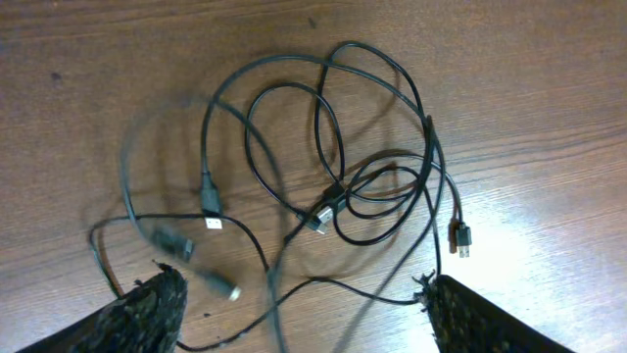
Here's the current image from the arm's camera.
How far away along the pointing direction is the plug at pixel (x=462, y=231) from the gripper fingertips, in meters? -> 0.179 m
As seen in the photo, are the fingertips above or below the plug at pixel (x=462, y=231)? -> below
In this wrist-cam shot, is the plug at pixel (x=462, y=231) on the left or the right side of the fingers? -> right
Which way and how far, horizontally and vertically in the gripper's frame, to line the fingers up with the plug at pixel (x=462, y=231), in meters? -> right 0.143 m / down 0.109 m
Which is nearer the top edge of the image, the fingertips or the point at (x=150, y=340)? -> the fingertips
